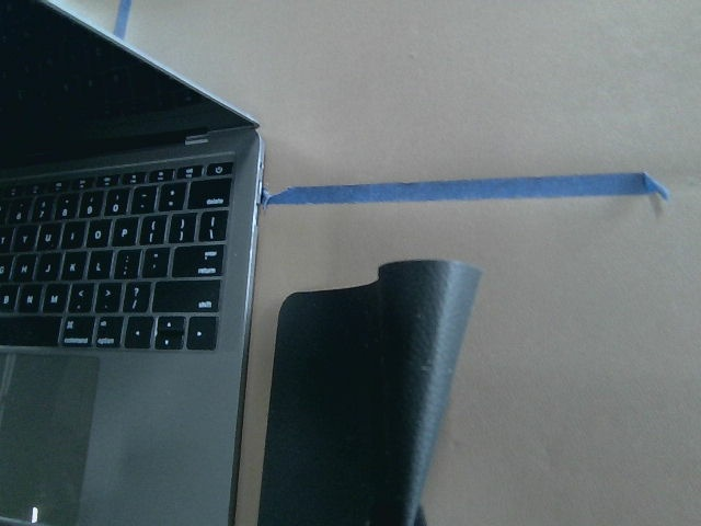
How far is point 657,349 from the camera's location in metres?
0.20

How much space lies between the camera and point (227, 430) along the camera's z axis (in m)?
0.24

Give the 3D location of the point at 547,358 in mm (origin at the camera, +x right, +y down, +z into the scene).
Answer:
(81, 40, 209)

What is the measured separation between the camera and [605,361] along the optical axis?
20.2 centimetres

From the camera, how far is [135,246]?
28.2cm

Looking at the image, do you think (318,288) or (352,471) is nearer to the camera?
(352,471)

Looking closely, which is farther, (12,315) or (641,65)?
(12,315)

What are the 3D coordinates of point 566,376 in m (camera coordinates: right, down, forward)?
(0.087, 0.047, 0.205)

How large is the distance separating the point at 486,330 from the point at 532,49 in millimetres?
137

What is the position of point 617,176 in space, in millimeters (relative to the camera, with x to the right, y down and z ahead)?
(114, -36, 218)

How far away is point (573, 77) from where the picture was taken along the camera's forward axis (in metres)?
0.23

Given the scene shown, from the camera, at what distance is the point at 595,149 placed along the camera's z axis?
0.734 feet

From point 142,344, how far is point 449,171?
0.589ft

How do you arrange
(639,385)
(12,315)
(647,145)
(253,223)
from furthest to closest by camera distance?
(12,315) > (253,223) > (647,145) > (639,385)

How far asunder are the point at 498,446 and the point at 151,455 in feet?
0.54

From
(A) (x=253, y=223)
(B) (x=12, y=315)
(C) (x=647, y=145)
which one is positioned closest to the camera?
(C) (x=647, y=145)

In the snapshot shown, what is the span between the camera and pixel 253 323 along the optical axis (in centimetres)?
25.5

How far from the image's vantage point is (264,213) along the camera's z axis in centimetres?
27.0

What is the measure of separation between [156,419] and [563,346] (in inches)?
7.68

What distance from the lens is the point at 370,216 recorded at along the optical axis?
0.25 metres

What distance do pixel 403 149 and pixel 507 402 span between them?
0.13 m

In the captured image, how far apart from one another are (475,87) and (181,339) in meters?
0.19

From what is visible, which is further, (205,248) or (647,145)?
(205,248)
